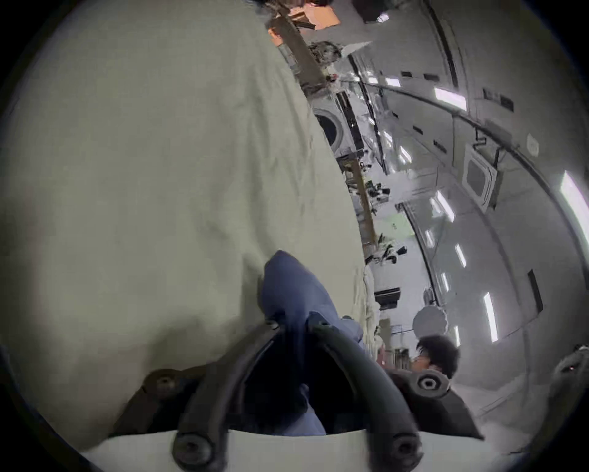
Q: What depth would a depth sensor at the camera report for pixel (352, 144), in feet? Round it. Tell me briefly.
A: Around 5 ft.
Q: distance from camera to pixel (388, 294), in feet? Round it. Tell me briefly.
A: Looks like 17 ft.
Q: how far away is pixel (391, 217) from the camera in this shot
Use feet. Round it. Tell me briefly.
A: Somewhere near 18 ft.
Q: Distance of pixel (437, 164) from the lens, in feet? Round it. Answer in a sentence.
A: Its depth is about 17 ft.
